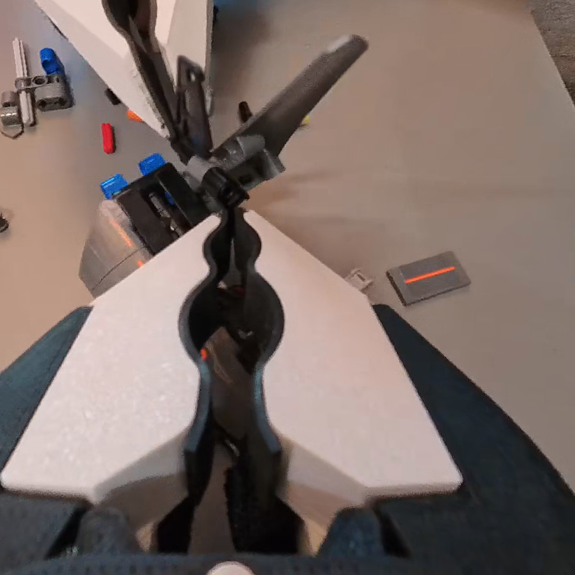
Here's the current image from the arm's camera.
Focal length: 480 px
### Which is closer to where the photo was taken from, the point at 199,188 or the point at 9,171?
point at 199,188

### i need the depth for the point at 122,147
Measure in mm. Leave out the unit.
208

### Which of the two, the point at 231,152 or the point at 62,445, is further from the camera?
point at 231,152

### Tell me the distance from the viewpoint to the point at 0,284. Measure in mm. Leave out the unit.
169

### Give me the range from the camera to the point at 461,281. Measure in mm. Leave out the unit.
209

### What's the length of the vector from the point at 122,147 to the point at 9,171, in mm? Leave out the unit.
49

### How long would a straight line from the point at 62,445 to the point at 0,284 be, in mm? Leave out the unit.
131

